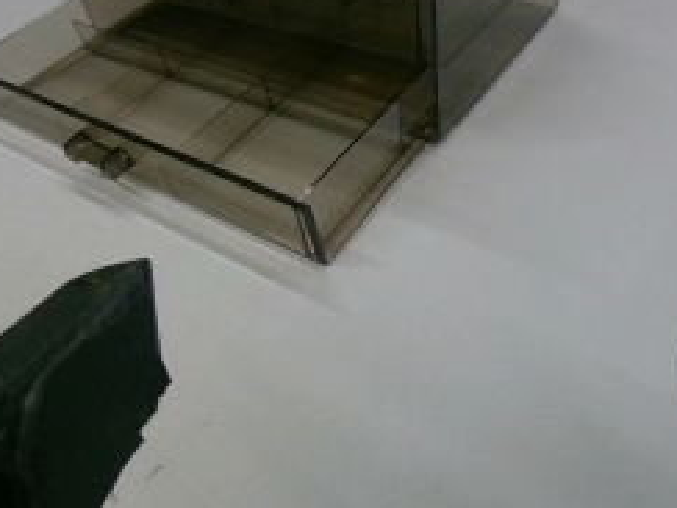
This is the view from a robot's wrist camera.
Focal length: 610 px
[request] Camera distance of the spot at pixel <362, 417>, in meters? Use a full sentence.
[reply] The camera sees the spot at pixel <362, 417> at a depth of 0.177 m.
[request] Looking at this photo, what's the depth of the pulled-out bottom drawer at <198, 126>, in meters? Use a full sentence.
[reply] The pulled-out bottom drawer at <198, 126> has a depth from the camera of 0.290 m.
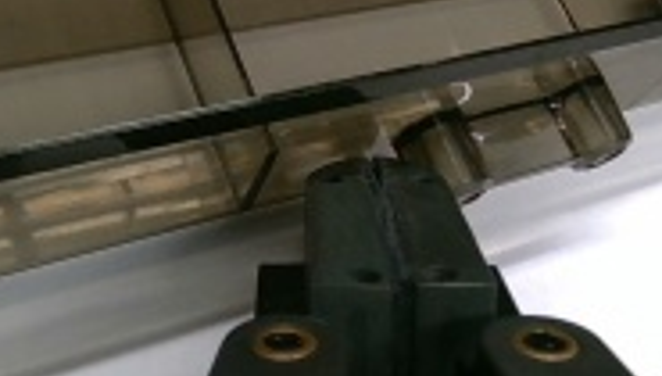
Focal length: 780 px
[request] Camera distance of the spot at pixel <620, 1>, in meters? Use a full sentence.
[reply] The camera sees the spot at pixel <620, 1> at a depth of 0.149 m.
[request] Looking at this photo, what's the depth of the spot at pixel <127, 356>, in meters? Use a full sentence.
[reply] The spot at pixel <127, 356> has a depth from the camera of 0.098 m.
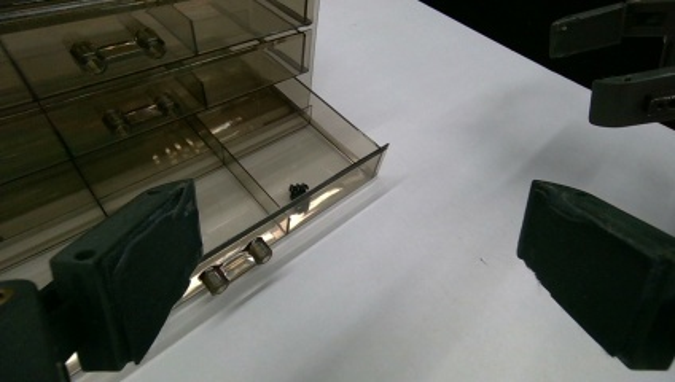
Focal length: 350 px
[request] Camera distance of the small metal handle at <236, 266>, in meters? Use a full sentence.
[reply] The camera sees the small metal handle at <236, 266> at a depth of 0.165 m.
[request] Looking at this photo, what's the depth of the spot at pixel <508, 249>, in meters? Use a full sentence.
[reply] The spot at pixel <508, 249> has a depth from the camera of 0.217 m.
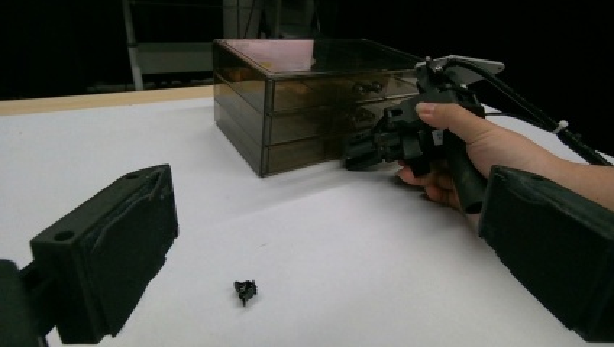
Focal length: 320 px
[request] Camera distance of the spot at pixel <280, 180>, in meters? Use a full sentence.
[reply] The camera sees the spot at pixel <280, 180> at a depth of 0.321 m.
[request] Looking at this photo, what's the depth of the spot at pixel <216, 35>, in meters? Use a full sentence.
[reply] The spot at pixel <216, 35> has a depth from the camera of 1.910 m.
